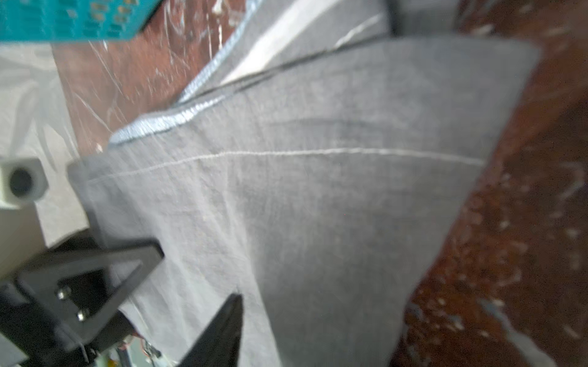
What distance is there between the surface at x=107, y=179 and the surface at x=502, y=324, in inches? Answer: 11.0 in.
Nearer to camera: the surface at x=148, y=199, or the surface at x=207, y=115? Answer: The surface at x=207, y=115.
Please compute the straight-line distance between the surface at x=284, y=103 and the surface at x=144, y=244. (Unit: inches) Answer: 6.2 in.
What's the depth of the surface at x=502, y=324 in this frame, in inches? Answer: 2.4 in.
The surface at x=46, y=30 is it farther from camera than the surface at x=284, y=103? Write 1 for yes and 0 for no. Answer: 1
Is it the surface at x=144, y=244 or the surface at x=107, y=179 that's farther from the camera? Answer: The surface at x=107, y=179.
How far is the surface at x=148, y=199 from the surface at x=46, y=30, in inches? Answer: 4.5 in.
